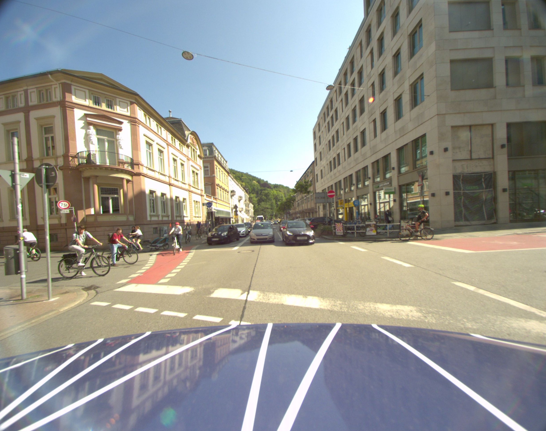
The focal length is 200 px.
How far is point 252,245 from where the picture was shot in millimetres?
13792

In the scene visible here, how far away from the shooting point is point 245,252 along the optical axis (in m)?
10.7

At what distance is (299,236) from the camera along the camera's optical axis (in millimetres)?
12129

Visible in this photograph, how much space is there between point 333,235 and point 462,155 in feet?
38.4

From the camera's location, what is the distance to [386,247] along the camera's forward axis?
10.2m

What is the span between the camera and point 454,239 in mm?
11671

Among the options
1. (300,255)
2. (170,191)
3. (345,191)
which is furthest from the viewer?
(345,191)

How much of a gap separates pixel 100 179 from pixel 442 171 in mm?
25535

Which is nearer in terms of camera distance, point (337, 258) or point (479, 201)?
point (337, 258)

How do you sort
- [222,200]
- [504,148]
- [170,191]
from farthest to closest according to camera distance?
[222,200] → [170,191] → [504,148]

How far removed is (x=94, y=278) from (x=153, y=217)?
12.4 metres

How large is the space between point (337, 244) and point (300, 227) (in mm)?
3236

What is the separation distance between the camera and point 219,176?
43.8 metres

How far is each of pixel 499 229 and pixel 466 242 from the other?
245 inches

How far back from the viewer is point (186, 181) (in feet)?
85.4

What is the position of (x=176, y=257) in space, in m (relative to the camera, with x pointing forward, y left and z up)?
(10.47, 5.06, -2.22)

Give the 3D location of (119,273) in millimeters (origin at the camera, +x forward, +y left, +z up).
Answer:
(7453, 5778, -2192)

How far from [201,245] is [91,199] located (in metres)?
8.26

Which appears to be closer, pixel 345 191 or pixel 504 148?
pixel 504 148

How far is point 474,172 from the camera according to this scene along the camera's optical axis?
16.0 m

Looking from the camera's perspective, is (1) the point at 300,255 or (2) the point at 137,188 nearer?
(1) the point at 300,255

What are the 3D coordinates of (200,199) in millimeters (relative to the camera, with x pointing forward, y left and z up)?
(30899, 11125, 2431)

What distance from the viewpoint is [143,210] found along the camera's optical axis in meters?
16.5
